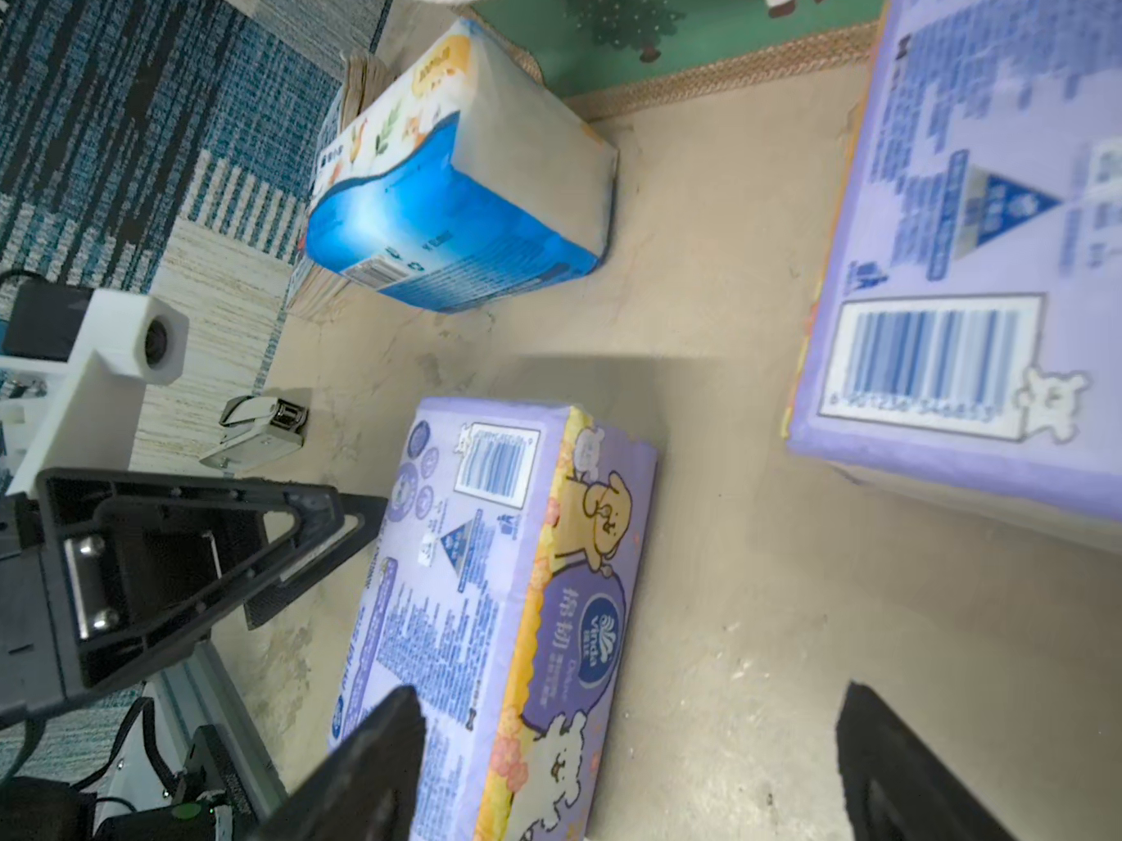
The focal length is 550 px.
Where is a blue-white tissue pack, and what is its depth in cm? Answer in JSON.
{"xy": [462, 184], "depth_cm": 20.6}
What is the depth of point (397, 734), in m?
0.09
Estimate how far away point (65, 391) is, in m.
0.21
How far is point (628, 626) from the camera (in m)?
0.20
